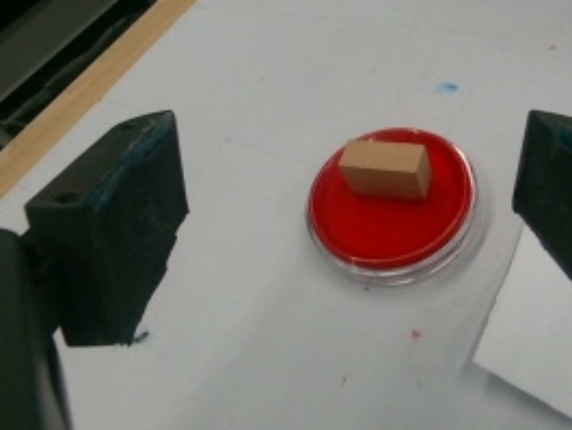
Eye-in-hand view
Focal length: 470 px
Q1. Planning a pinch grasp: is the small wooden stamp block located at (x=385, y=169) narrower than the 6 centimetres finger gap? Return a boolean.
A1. True

